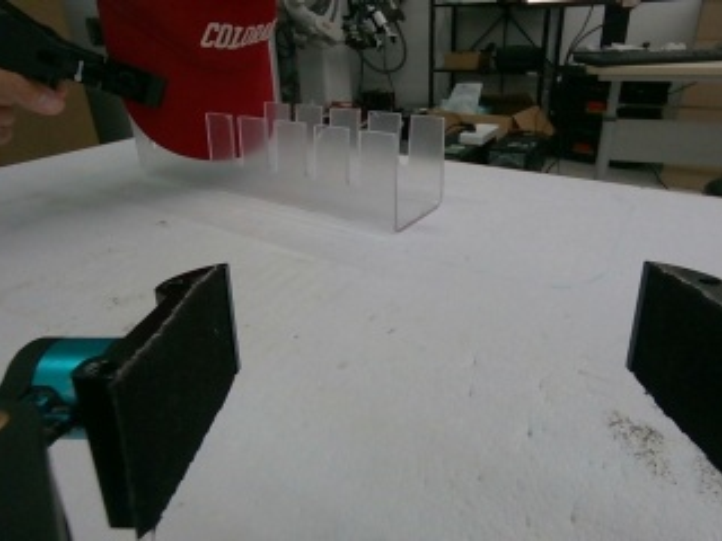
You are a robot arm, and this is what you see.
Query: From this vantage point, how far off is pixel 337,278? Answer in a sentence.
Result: The distance from the camera to pixel 337,278 is 27.9 cm.
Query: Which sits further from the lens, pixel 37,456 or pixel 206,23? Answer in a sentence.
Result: Between pixel 37,456 and pixel 206,23, the one that lies farther from the camera is pixel 206,23.
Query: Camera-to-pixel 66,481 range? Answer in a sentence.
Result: Looking through the camera, pixel 66,481 is about 16.5 cm away.
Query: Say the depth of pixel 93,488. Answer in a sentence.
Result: From the lens, pixel 93,488 is about 16.1 cm away.
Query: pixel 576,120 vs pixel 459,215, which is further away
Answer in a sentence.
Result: Comparing how far pixel 576,120 and pixel 459,215 are from the camera, the farther is pixel 576,120.
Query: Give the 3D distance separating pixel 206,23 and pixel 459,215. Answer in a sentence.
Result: In the real scene, pixel 206,23 and pixel 459,215 are separated by 23.2 cm, point to point.
